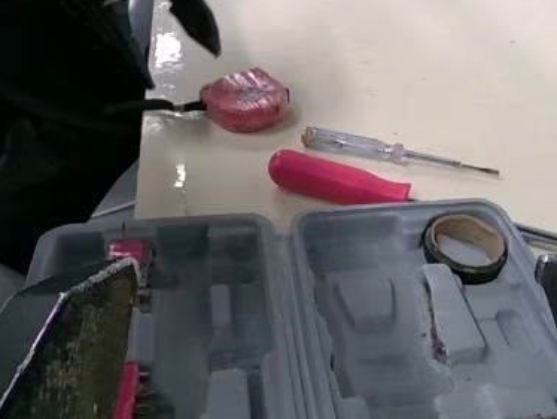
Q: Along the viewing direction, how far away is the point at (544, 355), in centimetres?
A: I'd say 25.3cm.
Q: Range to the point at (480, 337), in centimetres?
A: Close to 25.7cm.
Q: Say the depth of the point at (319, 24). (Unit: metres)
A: The depth is 0.564m.
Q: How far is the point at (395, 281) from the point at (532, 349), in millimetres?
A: I get 70mm.
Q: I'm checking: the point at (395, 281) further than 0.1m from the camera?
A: Yes
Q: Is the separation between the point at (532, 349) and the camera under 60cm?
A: Yes
